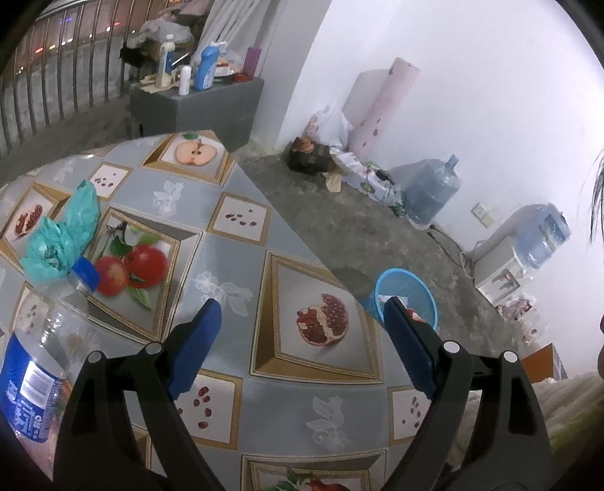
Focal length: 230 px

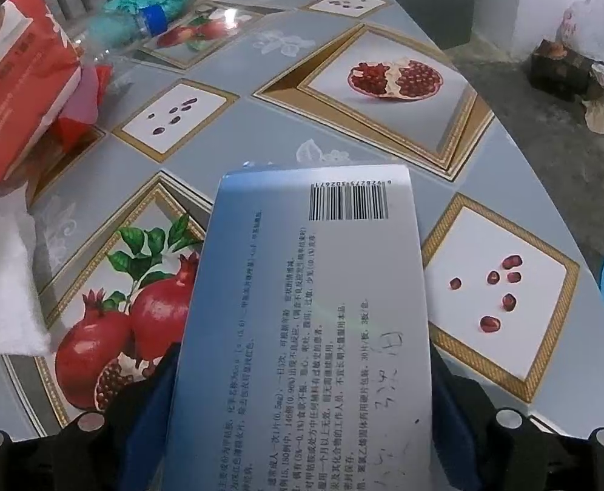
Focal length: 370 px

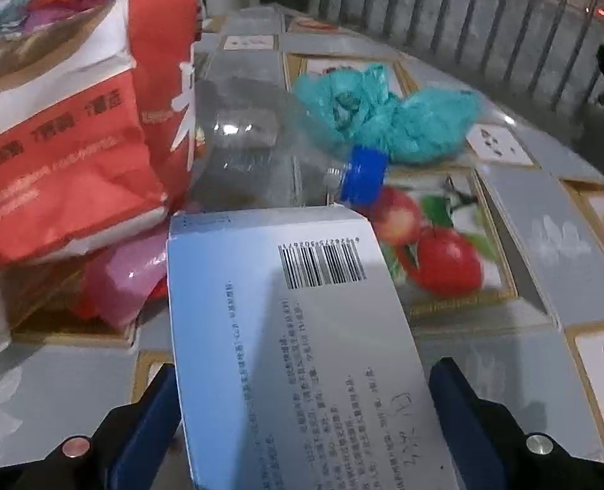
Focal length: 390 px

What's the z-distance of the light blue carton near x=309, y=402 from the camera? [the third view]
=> Its depth is about 9.9 centimeters.
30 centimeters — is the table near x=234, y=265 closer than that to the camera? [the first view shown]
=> Yes.
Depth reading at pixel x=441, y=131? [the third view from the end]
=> Around 111.0 centimeters.
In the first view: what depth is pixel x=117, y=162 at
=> About 24.5 centimeters.
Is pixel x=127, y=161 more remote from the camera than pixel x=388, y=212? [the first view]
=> No.
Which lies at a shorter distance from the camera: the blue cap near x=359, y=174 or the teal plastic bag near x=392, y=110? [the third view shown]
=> The blue cap.
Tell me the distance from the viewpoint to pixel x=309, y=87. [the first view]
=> It's 104.5 centimeters away.
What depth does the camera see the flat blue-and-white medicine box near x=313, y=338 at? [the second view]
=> Looks like 9.6 centimeters.
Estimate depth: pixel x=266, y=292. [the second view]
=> Somewhere near 10.6 centimeters.
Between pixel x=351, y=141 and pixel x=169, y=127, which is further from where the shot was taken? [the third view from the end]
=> Farther: pixel x=351, y=141
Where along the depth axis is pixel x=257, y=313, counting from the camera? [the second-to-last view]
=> 10.2 centimeters or so.
